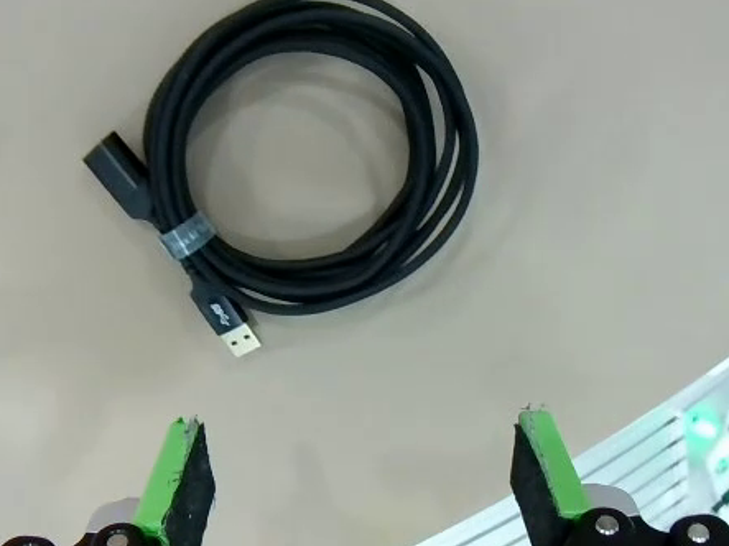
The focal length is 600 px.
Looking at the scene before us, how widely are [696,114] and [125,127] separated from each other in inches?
10.91

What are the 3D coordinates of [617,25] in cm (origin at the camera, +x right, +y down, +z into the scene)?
(12.2, -12.0, 25.3)

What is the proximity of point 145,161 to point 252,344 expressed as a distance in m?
0.08

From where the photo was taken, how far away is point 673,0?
0.26m

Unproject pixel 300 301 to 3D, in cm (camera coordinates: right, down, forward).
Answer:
(-2.5, 1.1, 22.8)

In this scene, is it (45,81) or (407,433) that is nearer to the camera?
(45,81)

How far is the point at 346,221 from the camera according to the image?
0.24 m

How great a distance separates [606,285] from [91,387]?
0.812 ft

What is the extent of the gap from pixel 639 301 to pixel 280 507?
21.1 cm

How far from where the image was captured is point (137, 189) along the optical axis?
20.6 cm

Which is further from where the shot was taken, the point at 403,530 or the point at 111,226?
the point at 403,530

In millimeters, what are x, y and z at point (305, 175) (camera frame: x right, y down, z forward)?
(-24, -39, 235)

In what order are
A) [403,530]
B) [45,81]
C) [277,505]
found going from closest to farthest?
[45,81] → [277,505] → [403,530]

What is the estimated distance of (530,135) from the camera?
25.5cm

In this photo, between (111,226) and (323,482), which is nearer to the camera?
(111,226)

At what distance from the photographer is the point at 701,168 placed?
0.937ft

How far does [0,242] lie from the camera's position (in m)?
0.21

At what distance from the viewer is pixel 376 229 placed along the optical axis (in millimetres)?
241

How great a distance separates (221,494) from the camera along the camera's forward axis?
260 mm

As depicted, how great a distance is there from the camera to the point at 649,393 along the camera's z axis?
1.023 ft

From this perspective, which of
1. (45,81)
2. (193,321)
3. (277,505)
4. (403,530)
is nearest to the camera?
(45,81)

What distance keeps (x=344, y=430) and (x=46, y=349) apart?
137 millimetres

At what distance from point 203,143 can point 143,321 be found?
0.08 metres
